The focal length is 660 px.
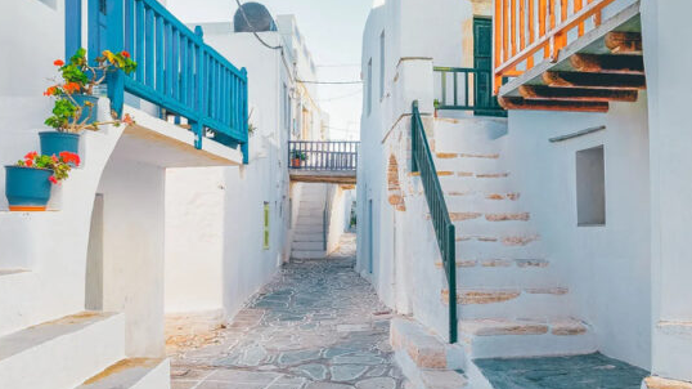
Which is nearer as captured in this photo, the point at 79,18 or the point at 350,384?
the point at 79,18

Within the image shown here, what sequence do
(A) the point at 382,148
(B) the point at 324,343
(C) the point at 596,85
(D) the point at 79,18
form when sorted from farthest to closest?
(A) the point at 382,148 → (B) the point at 324,343 → (C) the point at 596,85 → (D) the point at 79,18

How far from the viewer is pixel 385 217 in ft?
41.0

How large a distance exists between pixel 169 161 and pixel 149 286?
1607mm

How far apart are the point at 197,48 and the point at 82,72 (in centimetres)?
220

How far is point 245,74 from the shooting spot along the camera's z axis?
23.8ft

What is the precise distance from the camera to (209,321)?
9935 mm

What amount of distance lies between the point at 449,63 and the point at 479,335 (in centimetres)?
678

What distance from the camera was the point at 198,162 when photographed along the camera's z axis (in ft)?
22.7

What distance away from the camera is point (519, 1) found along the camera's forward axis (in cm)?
583

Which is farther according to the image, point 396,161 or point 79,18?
point 396,161

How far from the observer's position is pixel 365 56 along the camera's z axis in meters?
17.9

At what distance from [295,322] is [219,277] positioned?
1.48m

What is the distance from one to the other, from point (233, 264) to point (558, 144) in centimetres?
608

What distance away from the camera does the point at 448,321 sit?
6.67 metres

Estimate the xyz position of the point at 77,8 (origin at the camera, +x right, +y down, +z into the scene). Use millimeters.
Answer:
(-1726, -1203, 4240)

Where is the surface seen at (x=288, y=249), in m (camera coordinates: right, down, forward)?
(-1.89, 1.78, 22.18)

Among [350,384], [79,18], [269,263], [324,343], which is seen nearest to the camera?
[79,18]

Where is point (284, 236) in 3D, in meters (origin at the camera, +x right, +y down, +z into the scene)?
(-1.91, 1.28, 20.98)

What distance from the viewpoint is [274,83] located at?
17.4m

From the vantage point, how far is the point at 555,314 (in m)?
6.67

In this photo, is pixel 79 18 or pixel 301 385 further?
pixel 301 385

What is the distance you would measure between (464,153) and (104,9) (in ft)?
15.5
